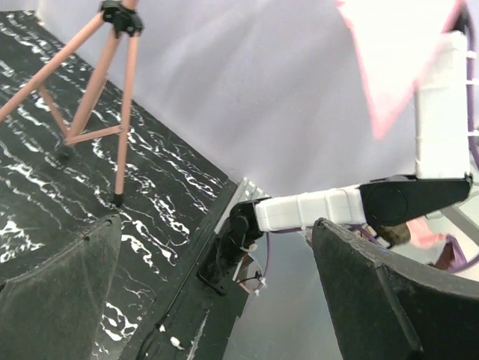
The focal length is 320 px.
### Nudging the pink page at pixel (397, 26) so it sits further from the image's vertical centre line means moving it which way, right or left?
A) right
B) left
A

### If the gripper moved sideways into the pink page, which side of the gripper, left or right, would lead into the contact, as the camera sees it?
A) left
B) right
B

